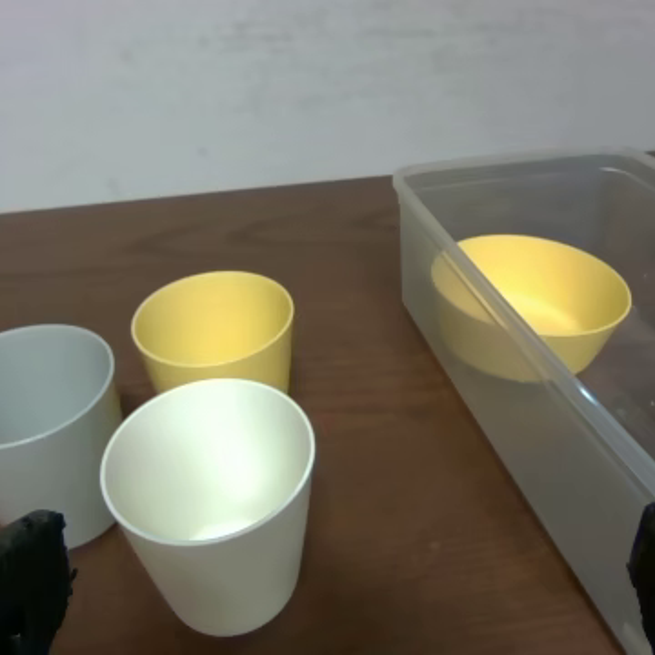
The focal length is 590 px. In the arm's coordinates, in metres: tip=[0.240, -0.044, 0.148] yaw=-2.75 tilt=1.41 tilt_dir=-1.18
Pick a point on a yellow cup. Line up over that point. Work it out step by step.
Yellow cup: pixel (215, 319)
Going straight down, the gripper lands: below the picture
Offset right in the picture: about -0.065 m
Offset up in the picture: about 0.202 m
Picture right, in the arm's axes = (cos(yaw), sin(yaw)) = (cos(-2.75), sin(-2.75)) = (-0.924, -0.382)
Picture up, in the arm's axes = (-sin(yaw), cos(yaw)) = (0.382, -0.924)
Move = offset right * picture right + offset up * picture up = -0.065 * (-0.924, -0.382) + 0.202 * (0.382, -0.924) = (0.137, -0.162) m
Target = tip + move = (0.240, -0.044) + (0.137, -0.162) = (0.377, -0.206) m
Distance to move = sqrt(0.137^2 + (-0.162)^2) = 0.212 m
Lined up to begin with (within 0.02 m)? 0.212 >= 0.02, so no
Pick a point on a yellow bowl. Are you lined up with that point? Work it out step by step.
Yellow bowl: pixel (559, 284)
Going straight down, the gripper lands: below the picture
Offset right in the picture: about 0.146 m
Offset up in the picture: about 0.277 m
Picture right, in the arm's axes = (cos(yaw), sin(yaw)) = (cos(-2.75), sin(-2.75)) = (-0.924, -0.382)
Picture up, in the arm's axes = (-sin(yaw), cos(yaw)) = (0.382, -0.924)
Move = offset right * picture right + offset up * picture up = 0.146 * (-0.924, -0.382) + 0.277 * (0.382, -0.924) = (-0.029, -0.312) m
Target = tip + move = (0.240, -0.044) + (-0.029, -0.312) = (0.211, -0.356) m
Distance to move = sqrt((-0.029)^2 + (-0.312)^2) = 0.313 m
Lined up (within 0.02 m)? 0.313 >= 0.02, so no
